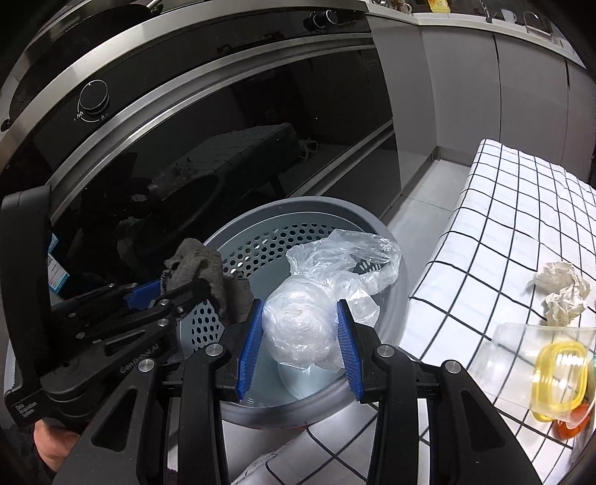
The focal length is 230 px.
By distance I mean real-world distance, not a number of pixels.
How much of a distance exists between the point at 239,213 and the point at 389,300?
1.008ft

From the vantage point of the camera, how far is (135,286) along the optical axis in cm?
14.8

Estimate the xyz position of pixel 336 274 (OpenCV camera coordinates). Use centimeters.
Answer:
(2.5, 1.3, 15.4)

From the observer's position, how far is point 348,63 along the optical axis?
0.392m

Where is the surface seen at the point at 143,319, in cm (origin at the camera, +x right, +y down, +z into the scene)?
(-8.7, 3.6, 10.3)

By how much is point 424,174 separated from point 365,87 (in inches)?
25.98

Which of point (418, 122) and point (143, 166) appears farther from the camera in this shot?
point (418, 122)

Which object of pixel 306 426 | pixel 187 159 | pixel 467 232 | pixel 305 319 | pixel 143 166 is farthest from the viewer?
pixel 187 159

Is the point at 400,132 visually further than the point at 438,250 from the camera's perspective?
Yes

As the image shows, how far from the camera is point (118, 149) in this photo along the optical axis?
0.205m

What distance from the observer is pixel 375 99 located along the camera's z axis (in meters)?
0.503

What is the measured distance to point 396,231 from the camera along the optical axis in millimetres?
787

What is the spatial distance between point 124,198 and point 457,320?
408mm

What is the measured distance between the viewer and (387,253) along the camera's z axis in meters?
0.176

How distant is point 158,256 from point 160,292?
0.195m

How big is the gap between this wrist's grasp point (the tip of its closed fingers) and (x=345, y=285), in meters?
0.036

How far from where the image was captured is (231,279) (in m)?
0.197

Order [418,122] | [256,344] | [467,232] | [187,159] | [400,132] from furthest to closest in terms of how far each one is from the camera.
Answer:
[418,122] > [400,132] > [187,159] > [467,232] > [256,344]

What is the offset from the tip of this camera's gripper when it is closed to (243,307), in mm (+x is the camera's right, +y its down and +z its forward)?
(-51, 11, 70)

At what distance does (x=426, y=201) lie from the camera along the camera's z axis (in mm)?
837

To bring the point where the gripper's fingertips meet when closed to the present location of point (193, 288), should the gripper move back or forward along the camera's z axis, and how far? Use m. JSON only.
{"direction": "forward", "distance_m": 0.029}

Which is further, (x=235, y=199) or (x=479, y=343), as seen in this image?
(x=235, y=199)

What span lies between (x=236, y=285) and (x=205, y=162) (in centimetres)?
21.8

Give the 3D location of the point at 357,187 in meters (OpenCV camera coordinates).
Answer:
(0.158, -0.183, 0.592)

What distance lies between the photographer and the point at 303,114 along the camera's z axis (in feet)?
1.259

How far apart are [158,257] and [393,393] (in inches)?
14.60

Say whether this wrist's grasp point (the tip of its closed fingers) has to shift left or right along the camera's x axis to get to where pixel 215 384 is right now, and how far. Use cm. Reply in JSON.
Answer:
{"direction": "left", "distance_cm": 2.8}
